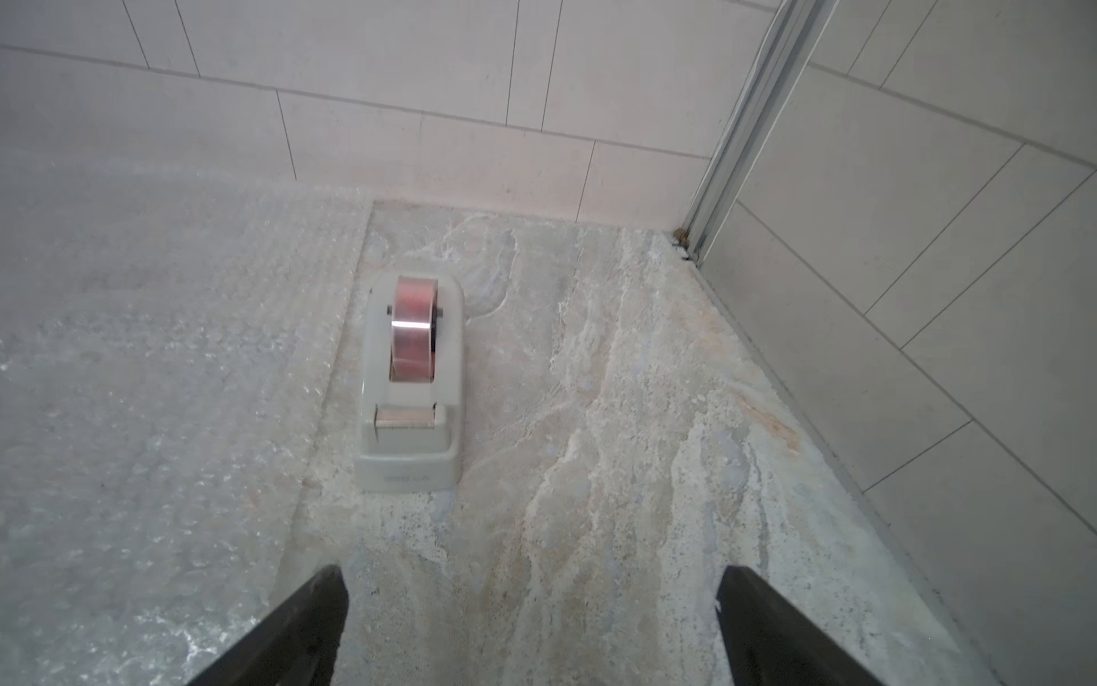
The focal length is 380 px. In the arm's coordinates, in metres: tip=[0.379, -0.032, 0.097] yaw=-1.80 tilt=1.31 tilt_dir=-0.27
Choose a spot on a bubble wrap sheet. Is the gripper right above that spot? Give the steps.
Bubble wrap sheet: at (177, 284)
Spot straight below the gripper: (500, 671)
Error right in the picture ≈ -0.240 m
Error up in the picture ≈ 0.191 m
Picture right, in the arm's axes = (cos(yaw), sin(yaw)) = (cos(-1.80), sin(-1.80)) = (-0.227, -0.974)
Picture up, in the arm's axes = (-sin(yaw), cos(yaw)) = (0.974, -0.227)
Move = error right * picture right + error up * picture up = -0.240 * (-0.227, -0.974) + 0.191 * (0.974, -0.227) = (0.241, 0.190) m
Target = tip + move = (0.379, -0.032) + (0.241, 0.190) = (0.620, 0.158) m
Distance to move = sqrt(0.241^2 + 0.190^2) = 0.307 m
Lined up (within 0.02 m)? 0.307 >= 0.02, so no
